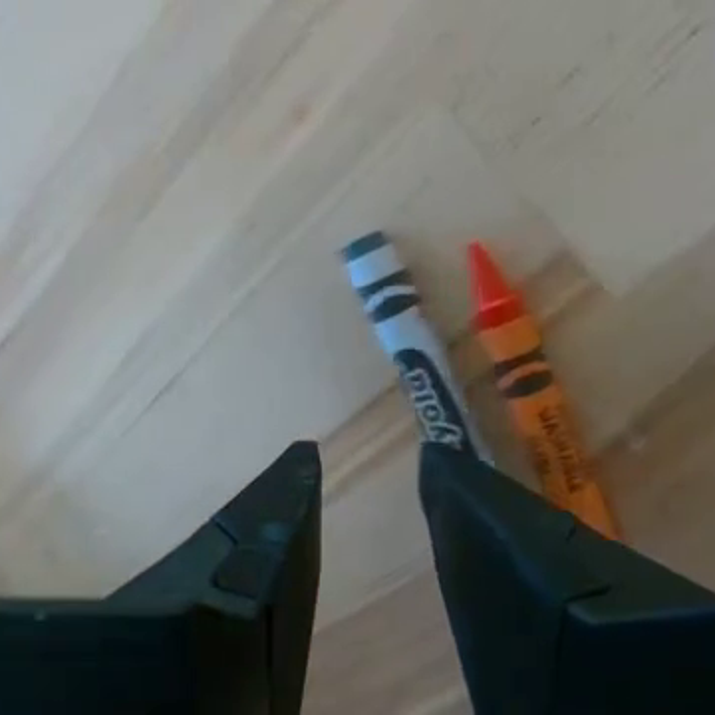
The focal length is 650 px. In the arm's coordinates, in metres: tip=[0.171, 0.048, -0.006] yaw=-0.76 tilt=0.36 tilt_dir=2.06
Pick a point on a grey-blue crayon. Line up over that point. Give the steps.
Grey-blue crayon: pixel (435, 422)
Where the gripper would land: (397, 454)
Gap right in the image ~ 0.008 m
Gap up in the image ~ 0.009 m
Image right, in the arm's axes = (cos(yaw), sin(yaw)) = (cos(-0.76), sin(-0.76)) = (0.725, -0.689)
Image up, in the arm's axes = (-sin(yaw), cos(yaw)) = (0.689, 0.725)
Move = gap right * image right + gap up * image up = 0.008 * (0.725, -0.689) + 0.009 * (0.689, 0.725) = (0.012, 0.001) m
New position = tip + move = (0.171, 0.048) + (0.012, 0.001) = (0.183, 0.049) m
Length of the move = sqrt(0.012**2 + 0.001**2) = 0.012 m
Lined up before the move (within 0.02 m)? 0.012 < 0.02, so yes
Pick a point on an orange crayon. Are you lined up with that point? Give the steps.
Orange crayon: pixel (529, 398)
Where the gripper would land: (397, 454)
Gap right in the image ~ 0.023 m
Gap up in the image ~ 0.014 m
Image right, in the arm's axes = (cos(yaw), sin(yaw)) = (cos(-0.76), sin(-0.76)) = (0.725, -0.689)
Image up, in the arm's axes = (-sin(yaw), cos(yaw)) = (0.689, 0.725)
Move = gap right * image right + gap up * image up = 0.023 * (0.725, -0.689) + 0.014 * (0.689, 0.725) = (0.026, -0.006) m
New position = tip + move = (0.171, 0.048) + (0.026, -0.006) = (0.197, 0.042) m
Length of the move = sqrt(0.026**2 + (-0.006)**2) = 0.027 m
Lined up (within 0.02 m)? 0.027 >= 0.02, so no
